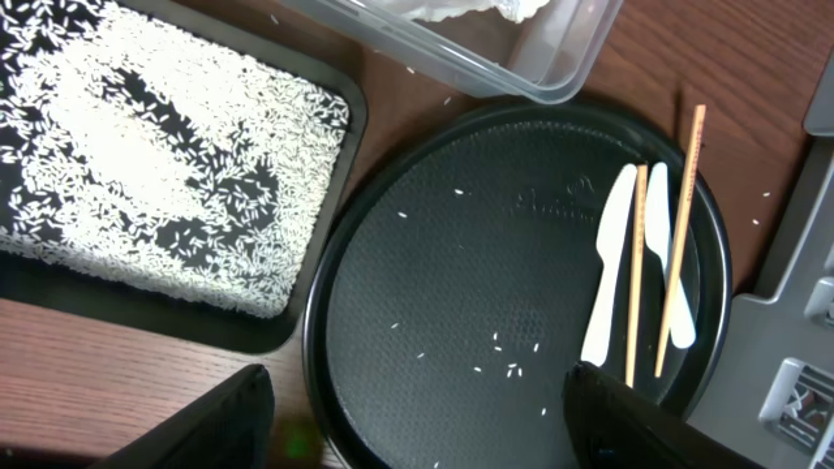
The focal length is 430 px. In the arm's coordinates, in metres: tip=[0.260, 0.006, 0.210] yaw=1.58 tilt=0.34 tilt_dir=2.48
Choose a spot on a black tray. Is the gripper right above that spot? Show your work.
Black tray: at (39, 284)
Going straight down, the gripper lands at: (354, 228)
Error right in the image ≈ -0.192 m
Error up in the image ≈ -0.030 m
Image right, in the arm's axes = (cos(yaw), sin(yaw)) = (cos(1.58), sin(1.58)) = (-0.009, 1.000)
Image up, in the arm's axes = (-sin(yaw), cos(yaw)) = (-1.000, -0.009)
Move = error right × image right + error up × image up = -0.192 × (-0.009, 1.000) + (-0.030) × (-1.000, -0.009) = (0.032, -0.192) m
New position = tip + move = (0.260, 0.006) + (0.032, -0.192) = (0.292, -0.186) m
Length of the move = √(0.032² + (-0.192)²) = 0.195 m
Lined up (within 0.02 m)? 0.195 ≥ 0.02, so no
